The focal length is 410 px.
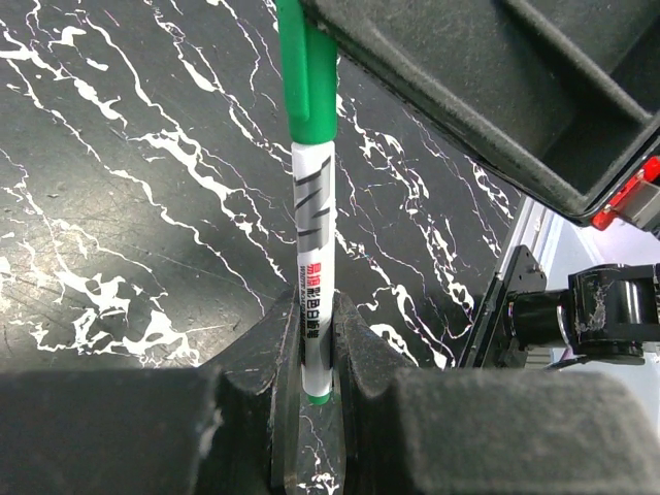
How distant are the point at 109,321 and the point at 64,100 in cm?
12.7

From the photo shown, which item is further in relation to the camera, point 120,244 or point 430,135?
point 430,135

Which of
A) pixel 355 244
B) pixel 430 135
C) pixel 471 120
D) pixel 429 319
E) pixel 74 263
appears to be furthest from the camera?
pixel 430 135

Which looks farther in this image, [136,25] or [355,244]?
[355,244]

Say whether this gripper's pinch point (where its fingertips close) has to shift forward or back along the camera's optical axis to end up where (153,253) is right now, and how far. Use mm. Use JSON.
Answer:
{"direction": "forward", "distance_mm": 90}

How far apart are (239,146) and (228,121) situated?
0.020 meters

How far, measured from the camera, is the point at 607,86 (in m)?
0.083

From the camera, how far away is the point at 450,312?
1.313 ft

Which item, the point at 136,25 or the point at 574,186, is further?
the point at 136,25

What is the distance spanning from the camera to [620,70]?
9.1cm

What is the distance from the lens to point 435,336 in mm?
380

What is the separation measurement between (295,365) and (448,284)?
1.076 feet

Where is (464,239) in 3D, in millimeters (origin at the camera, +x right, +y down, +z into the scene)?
(154, -11, 440)

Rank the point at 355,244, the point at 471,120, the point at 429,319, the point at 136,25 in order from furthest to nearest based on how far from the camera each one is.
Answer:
the point at 429,319 → the point at 355,244 → the point at 136,25 → the point at 471,120

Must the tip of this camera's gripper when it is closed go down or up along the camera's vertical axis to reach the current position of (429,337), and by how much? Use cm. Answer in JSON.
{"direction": "down", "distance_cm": 6.2}

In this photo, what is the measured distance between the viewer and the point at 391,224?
1.221ft

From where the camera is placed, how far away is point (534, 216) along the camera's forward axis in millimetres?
556

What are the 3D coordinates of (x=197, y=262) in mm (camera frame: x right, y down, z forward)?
(-79, 8, 255)

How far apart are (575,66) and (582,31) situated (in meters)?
0.010

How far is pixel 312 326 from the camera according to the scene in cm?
12.0

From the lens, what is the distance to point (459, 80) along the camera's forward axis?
77 millimetres

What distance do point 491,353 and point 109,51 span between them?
0.420m

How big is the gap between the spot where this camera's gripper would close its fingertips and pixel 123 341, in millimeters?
133

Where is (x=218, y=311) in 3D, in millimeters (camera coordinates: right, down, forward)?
(-67, 39, 257)

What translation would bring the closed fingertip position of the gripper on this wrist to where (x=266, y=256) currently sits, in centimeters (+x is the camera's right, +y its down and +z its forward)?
(-3.8, -1.5, 13.7)

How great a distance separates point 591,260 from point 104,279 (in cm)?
70.0

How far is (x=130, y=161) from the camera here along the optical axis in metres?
0.242
